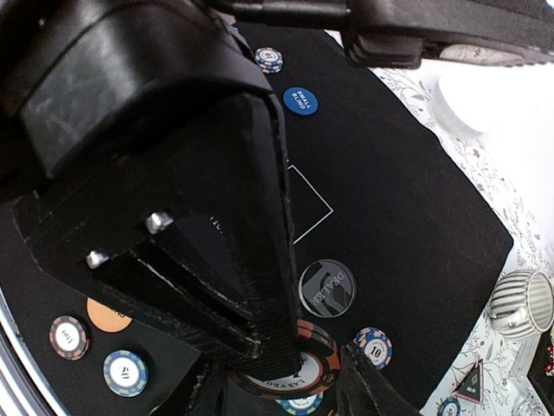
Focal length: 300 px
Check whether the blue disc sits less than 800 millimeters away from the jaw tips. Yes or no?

Yes

